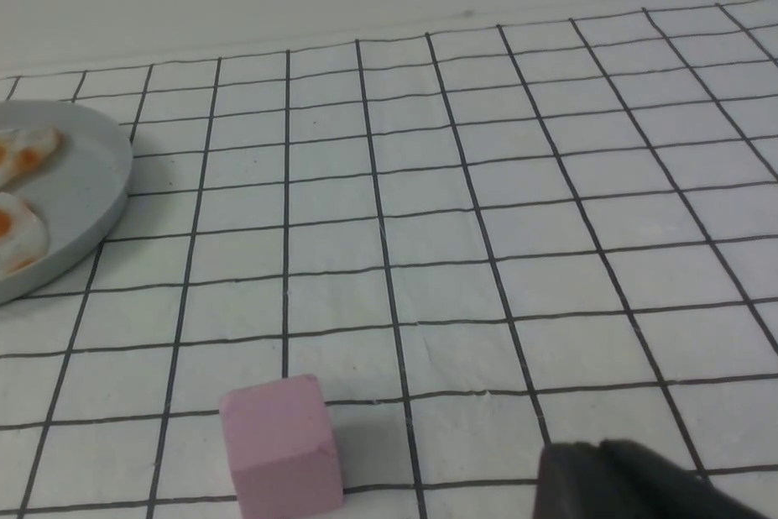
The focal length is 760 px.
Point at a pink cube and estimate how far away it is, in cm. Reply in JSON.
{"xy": [282, 448], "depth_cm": 23.9}
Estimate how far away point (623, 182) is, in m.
0.38
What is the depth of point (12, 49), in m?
0.56
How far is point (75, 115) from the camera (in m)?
0.47
